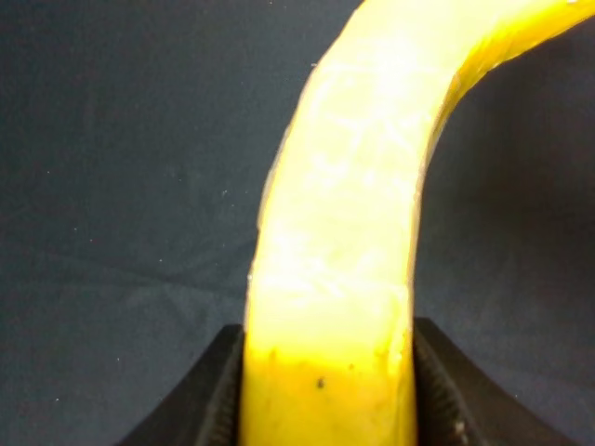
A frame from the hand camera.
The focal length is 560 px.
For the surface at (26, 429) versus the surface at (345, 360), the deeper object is the surface at (26, 429).
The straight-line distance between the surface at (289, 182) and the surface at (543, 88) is thirty-one centimetres.
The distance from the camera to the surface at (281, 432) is nine centimetres.
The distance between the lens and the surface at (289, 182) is ten centimetres.
